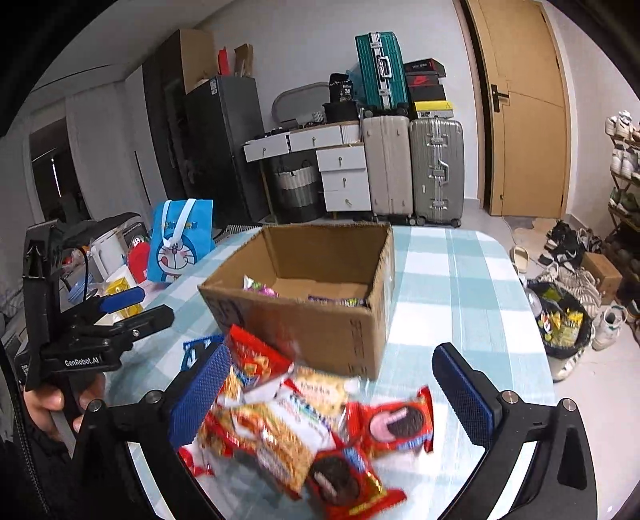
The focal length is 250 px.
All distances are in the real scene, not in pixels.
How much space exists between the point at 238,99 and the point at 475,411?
10.118ft

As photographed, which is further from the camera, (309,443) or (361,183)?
(361,183)

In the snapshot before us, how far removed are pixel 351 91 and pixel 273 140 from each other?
2.705ft

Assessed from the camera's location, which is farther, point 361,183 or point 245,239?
point 361,183

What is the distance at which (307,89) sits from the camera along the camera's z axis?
6.663 ft

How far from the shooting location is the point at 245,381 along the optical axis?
0.27 meters

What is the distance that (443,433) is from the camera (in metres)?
0.20

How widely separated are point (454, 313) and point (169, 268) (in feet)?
2.73

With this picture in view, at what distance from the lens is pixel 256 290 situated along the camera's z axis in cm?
32.8

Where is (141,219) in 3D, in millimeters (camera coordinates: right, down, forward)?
(-1734, -517, 1694)

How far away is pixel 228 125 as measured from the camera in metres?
2.08

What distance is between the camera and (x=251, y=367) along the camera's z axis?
26.8 centimetres

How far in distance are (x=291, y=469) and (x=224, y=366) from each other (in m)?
0.12

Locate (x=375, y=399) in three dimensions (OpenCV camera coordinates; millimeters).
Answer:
(51, 143, 259)

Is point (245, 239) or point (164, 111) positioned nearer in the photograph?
point (245, 239)

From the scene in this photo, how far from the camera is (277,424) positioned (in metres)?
0.17

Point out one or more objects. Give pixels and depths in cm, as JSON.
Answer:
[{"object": "open cardboard box", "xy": [312, 328], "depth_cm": 24.9}, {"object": "noodle snack packet", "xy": [272, 436], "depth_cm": 16.1}, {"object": "red cookie packet", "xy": [394, 426], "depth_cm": 20.0}, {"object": "blue cartoon bag", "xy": [180, 240], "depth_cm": 68.1}]

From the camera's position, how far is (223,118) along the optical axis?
6.634ft
